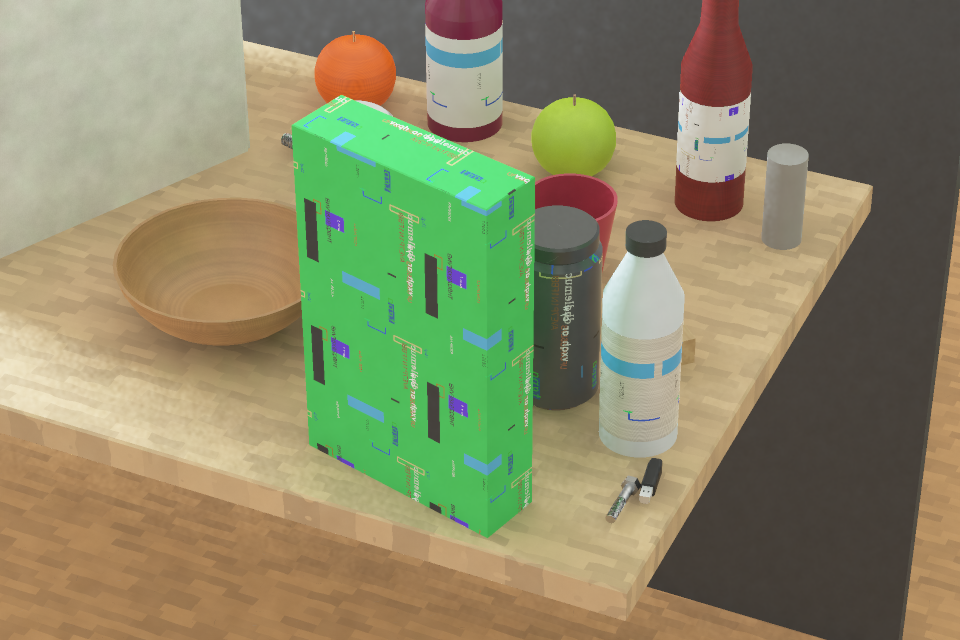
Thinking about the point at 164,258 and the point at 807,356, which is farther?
the point at 807,356

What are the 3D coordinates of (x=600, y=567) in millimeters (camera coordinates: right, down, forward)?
(87, 178, 1822)

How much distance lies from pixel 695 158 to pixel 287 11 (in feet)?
2.546

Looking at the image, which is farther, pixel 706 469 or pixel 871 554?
pixel 871 554

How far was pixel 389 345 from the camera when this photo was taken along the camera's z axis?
5.954 ft

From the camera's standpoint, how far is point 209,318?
6.777 ft

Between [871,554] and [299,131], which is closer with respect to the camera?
[299,131]

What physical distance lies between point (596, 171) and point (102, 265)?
1.436 ft

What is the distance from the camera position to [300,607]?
3.010 metres

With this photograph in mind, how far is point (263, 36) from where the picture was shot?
282.3cm

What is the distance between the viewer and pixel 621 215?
2.194 m

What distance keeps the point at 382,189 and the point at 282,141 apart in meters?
0.551

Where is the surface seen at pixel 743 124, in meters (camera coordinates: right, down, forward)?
(0.223, -0.166, 2.141)

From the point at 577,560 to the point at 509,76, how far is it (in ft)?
3.227

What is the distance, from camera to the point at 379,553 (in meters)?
3.088

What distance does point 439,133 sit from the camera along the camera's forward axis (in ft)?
7.536

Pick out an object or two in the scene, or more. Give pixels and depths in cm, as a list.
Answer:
- cylinder (784, 196): 211.8 cm
- bolt (623, 497): 187.1 cm

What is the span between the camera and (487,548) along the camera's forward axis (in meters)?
1.840
